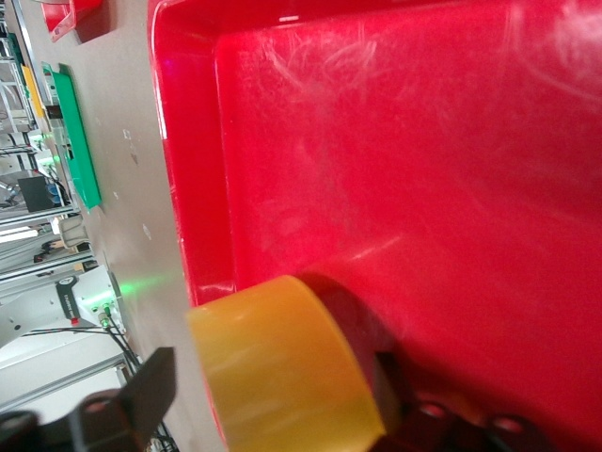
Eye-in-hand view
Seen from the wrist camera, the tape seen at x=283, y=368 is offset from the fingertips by 4 millimetres right.
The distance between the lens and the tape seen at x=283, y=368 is 119 millimetres.
